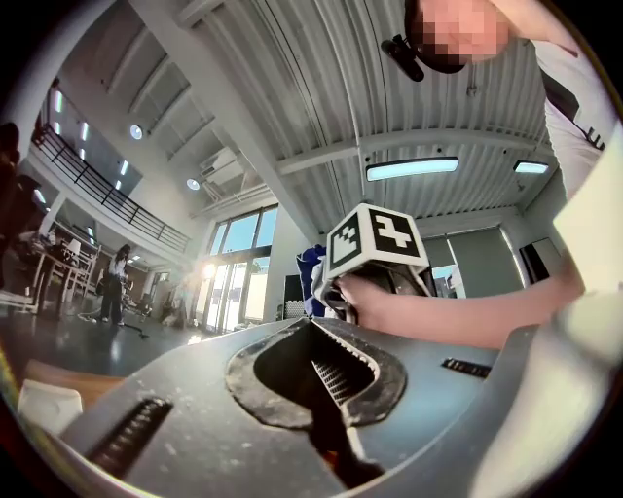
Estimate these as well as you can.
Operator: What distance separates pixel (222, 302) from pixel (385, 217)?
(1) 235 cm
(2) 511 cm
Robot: 2
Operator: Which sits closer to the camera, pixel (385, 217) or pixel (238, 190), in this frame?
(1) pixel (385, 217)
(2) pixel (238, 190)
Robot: 1
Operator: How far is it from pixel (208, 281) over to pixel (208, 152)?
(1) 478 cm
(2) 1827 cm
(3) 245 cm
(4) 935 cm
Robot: 1
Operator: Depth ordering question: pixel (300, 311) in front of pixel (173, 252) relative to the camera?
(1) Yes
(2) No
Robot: 1
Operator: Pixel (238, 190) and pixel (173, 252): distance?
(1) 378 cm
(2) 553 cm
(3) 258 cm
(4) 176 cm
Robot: 1
